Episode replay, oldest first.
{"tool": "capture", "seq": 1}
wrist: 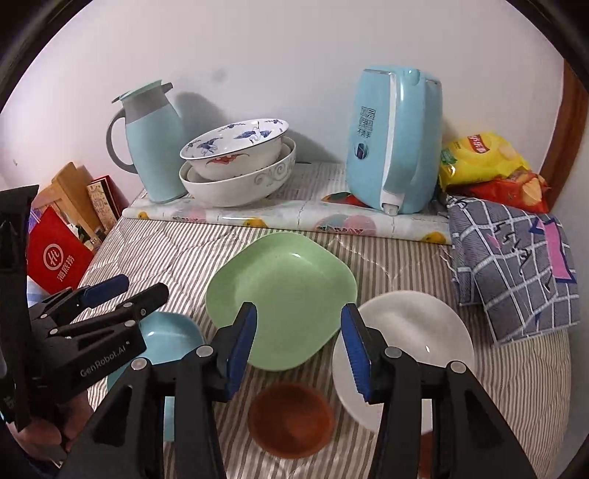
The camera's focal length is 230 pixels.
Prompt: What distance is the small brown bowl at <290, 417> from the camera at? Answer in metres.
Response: ~0.165 m

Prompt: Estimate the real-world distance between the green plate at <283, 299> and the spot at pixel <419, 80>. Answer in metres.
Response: ~0.273 m

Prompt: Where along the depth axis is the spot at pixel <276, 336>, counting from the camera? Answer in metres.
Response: ~0.224 m

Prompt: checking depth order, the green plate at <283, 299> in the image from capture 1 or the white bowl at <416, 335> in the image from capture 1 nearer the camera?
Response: the white bowl

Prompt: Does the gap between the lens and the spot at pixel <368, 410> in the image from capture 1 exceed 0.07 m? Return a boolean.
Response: true

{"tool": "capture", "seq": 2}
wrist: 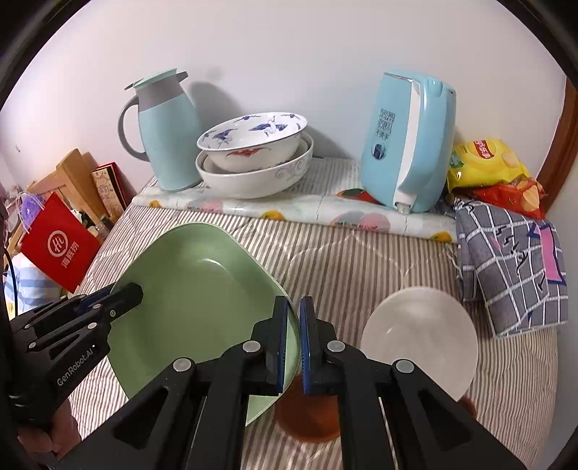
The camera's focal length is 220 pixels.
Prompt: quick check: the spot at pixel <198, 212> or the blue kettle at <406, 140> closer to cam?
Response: the blue kettle at <406, 140>

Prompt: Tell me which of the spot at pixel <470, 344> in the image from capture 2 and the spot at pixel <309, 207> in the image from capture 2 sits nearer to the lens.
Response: the spot at pixel <470, 344> in the image from capture 2

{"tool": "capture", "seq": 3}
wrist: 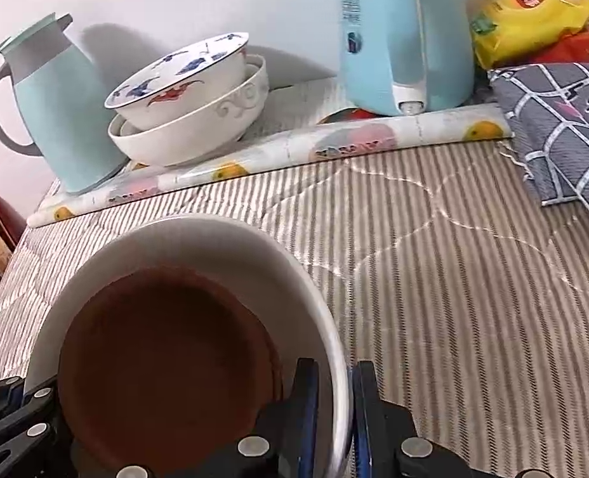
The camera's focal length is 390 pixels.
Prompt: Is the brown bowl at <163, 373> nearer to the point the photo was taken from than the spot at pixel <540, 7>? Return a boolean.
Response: true

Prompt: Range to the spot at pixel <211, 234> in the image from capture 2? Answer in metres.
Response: ~0.154 m

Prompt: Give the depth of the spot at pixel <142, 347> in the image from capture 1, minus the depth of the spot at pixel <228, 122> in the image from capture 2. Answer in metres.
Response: -0.261 m

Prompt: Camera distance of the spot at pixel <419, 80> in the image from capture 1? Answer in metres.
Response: ~0.144 m

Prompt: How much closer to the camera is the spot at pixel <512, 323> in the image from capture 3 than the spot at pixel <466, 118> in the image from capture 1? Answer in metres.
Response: 0.060 m

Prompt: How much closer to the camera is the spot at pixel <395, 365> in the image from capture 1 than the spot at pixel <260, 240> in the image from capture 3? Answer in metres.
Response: 0.053 m

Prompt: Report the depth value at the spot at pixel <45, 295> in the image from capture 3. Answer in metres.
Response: ~0.378 m

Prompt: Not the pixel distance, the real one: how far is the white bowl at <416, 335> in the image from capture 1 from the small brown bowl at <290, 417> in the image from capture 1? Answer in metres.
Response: ~0.137 m

